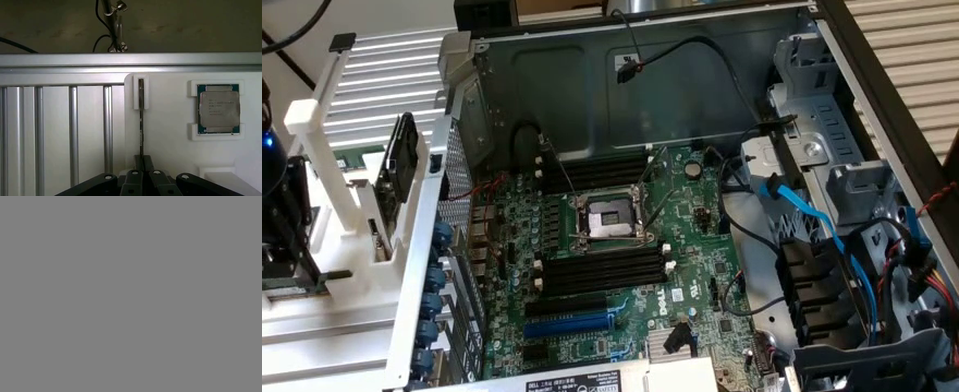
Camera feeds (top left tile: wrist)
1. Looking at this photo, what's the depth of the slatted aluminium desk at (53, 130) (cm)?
around 18.4 cm
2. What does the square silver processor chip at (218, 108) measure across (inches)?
around 1.6 in
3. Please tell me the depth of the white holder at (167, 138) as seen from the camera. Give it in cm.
around 17.8 cm
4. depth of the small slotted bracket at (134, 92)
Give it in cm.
around 15.7 cm
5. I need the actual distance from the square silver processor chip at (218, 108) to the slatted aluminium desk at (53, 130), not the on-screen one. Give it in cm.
around 18.3 cm
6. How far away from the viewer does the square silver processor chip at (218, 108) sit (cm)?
around 16.7 cm
